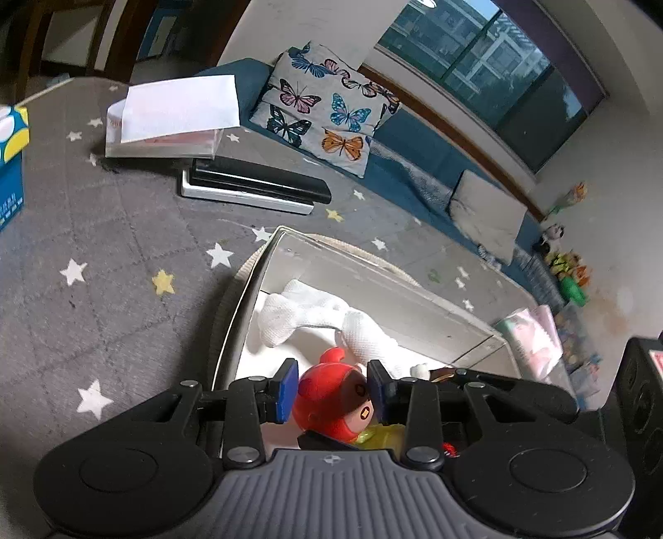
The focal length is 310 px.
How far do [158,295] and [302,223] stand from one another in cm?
19.8

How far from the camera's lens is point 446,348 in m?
0.32

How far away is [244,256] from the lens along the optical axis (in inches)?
10.94

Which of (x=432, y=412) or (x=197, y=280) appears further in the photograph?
(x=197, y=280)

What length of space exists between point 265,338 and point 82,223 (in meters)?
0.19

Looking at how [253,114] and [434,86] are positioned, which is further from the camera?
[434,86]

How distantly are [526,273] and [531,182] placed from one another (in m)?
1.10

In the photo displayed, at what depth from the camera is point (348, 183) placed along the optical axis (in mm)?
498

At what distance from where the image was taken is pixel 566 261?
1.95m

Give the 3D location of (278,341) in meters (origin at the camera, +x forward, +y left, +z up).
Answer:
(0.207, 0.038, -0.034)

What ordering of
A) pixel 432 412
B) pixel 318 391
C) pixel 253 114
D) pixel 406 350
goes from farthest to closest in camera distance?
pixel 253 114 → pixel 406 350 → pixel 318 391 → pixel 432 412

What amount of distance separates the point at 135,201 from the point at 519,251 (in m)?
2.50

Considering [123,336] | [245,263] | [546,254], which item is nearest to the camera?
[123,336]

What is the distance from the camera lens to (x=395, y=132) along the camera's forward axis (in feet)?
5.38

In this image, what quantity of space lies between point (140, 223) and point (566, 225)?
2.89m

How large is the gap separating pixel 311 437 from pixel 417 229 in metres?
0.46

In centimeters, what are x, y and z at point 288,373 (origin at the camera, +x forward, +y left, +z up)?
(12.5, 1.9, -3.4)

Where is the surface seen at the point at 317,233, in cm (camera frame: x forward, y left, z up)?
(36.3, 1.9, 7.0)

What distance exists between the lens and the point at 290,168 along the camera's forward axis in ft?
1.41

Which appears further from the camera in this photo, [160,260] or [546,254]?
[546,254]

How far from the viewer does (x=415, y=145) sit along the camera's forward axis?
5.594 ft

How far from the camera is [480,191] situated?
1.77m

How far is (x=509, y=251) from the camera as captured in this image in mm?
1905
